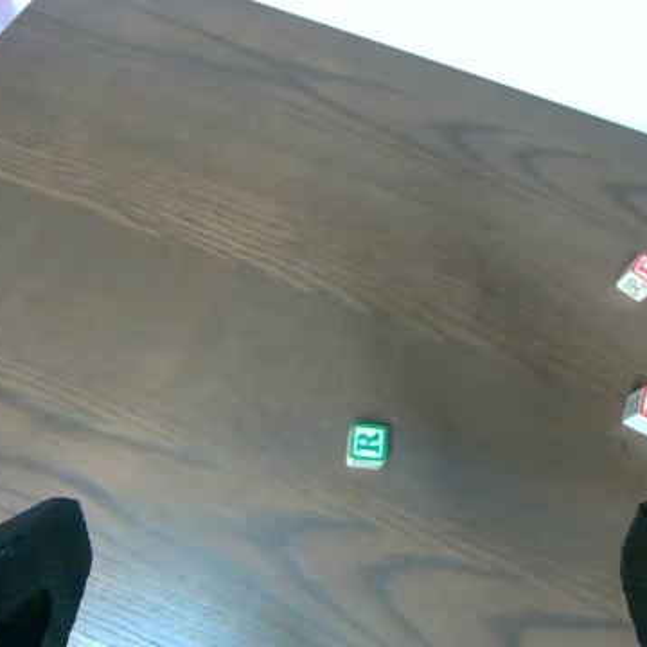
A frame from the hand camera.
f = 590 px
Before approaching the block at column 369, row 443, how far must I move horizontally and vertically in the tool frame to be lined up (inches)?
Right by 1 inch / down by 9 inches.
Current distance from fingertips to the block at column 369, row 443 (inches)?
15 inches.
